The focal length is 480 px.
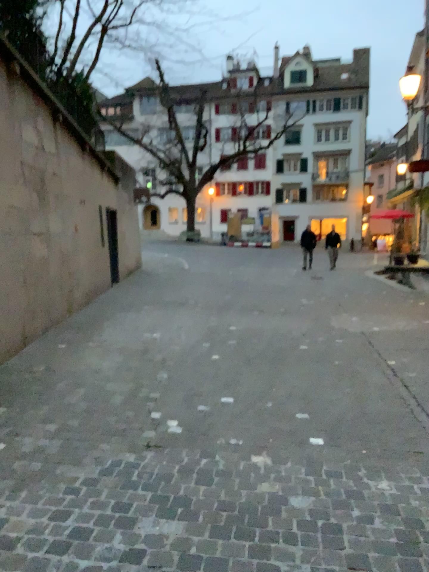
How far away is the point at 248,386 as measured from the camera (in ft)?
13.5

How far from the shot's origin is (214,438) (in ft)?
10.2

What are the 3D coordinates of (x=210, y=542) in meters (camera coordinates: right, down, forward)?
(-0.02, 1.15, 2.09)

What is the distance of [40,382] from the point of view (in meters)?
4.04

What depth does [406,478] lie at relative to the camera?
8.73ft

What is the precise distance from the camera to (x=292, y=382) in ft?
14.0

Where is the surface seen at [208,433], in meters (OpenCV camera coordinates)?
(-0.04, 1.02, 3.16)

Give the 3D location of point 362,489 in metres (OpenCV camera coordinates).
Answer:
(0.79, 1.11, 2.53)

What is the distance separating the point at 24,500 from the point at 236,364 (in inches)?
105

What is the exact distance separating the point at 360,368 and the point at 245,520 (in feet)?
9.04

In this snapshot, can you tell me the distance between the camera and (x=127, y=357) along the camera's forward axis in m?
4.81

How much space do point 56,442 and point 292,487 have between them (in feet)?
4.80

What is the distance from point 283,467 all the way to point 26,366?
276 cm

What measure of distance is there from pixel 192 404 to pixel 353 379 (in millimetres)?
1590

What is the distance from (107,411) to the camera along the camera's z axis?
3457 mm

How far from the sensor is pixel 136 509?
2301 mm

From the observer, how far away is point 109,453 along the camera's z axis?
9.30 ft
